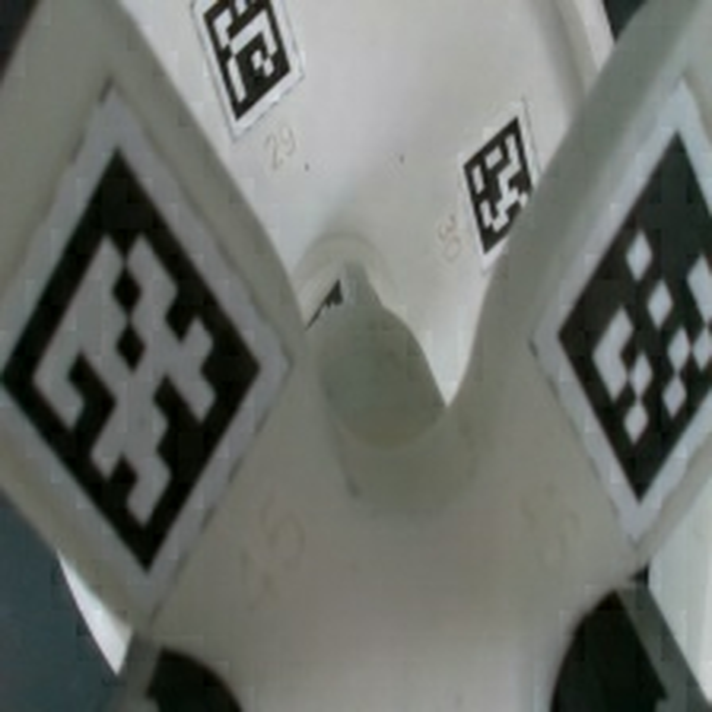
> Which is the more distant of pixel (249,33) and pixel (548,611)?
pixel (249,33)
> Report the depth value at pixel (395,185).
17.3 centimetres
> In this picture, how far from the camera is pixel (338,182)?
17.1 centimetres
> distance camera pixel (414,328)
18.2 centimetres
> Pixel (557,446) and pixel (395,185): distance?
11.7 centimetres
> Check if pixel (510,131) is closer to camera than pixel (557,446).
no
> What's the spatial distance between pixel (338,182) and pixel (548,611)?
11.8 centimetres
